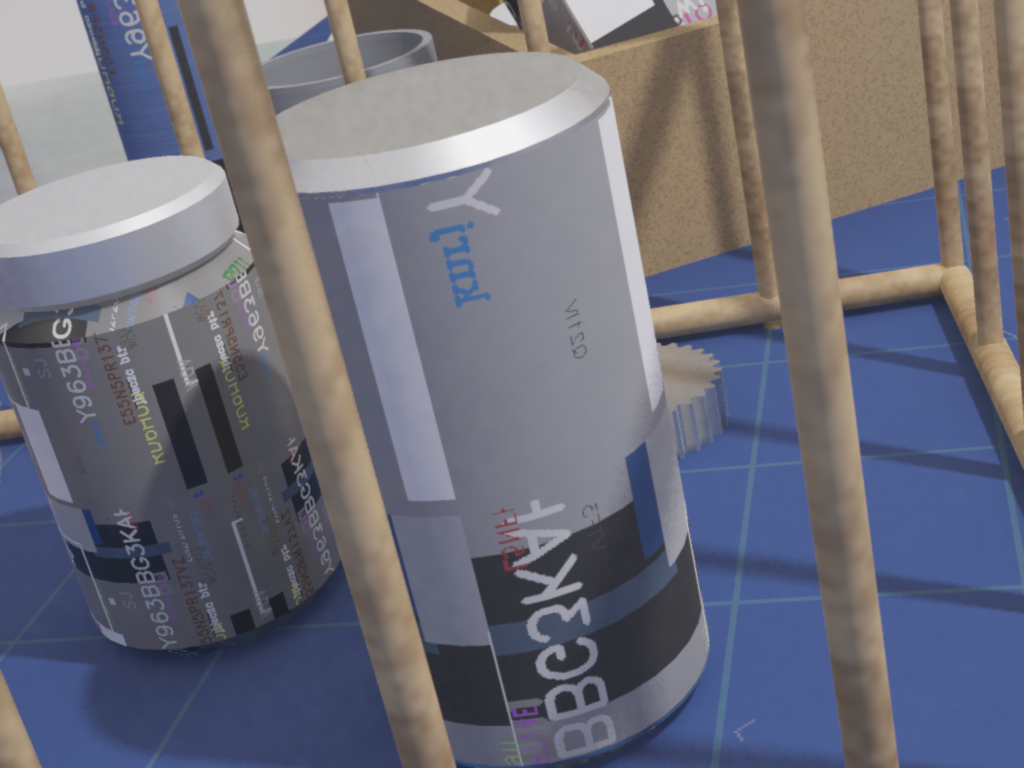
Looking at the jar located at <159, 406> and the can located at <509, 396>, the one further back is the jar.
The surface at <298, 377> is at a depth of 159 mm.
The actual distance between the can located at <509, 396> and the jar located at <159, 406> is close to 99 mm.
The image puts the surface at <534, 548> at a depth of 259 mm.
